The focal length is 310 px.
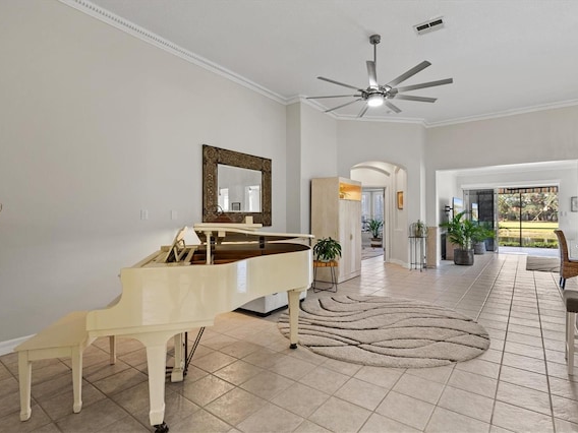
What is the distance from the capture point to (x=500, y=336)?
3271 millimetres

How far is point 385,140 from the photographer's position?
24.5 feet

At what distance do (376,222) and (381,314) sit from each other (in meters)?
9.44

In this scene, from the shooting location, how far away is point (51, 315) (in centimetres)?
337

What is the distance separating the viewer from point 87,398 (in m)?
2.32

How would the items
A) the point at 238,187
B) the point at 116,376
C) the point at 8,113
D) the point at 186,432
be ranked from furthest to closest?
the point at 238,187 > the point at 8,113 > the point at 116,376 > the point at 186,432

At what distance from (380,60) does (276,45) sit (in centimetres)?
165

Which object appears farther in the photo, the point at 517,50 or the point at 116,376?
the point at 517,50

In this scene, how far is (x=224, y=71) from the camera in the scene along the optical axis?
5.15 m

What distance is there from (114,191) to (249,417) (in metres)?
3.02

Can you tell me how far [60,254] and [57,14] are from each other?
260 cm

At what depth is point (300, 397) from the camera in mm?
2270

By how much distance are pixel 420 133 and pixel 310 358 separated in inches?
258

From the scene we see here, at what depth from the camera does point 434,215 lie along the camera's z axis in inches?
307

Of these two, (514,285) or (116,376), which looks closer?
(116,376)

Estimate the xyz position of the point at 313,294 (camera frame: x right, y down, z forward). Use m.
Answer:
(0.44, 1.34, 5.28)

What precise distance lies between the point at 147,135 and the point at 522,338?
5.07 m

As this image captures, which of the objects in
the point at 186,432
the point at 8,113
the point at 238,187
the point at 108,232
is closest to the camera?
the point at 186,432

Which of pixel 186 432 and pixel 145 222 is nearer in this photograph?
pixel 186 432

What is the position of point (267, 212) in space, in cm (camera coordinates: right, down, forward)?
(-41, -7, 590)

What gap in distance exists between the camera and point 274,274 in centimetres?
254

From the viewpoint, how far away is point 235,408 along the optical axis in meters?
2.18

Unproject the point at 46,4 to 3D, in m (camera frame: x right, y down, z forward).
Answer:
(-2.56, -2.24, 3.37)
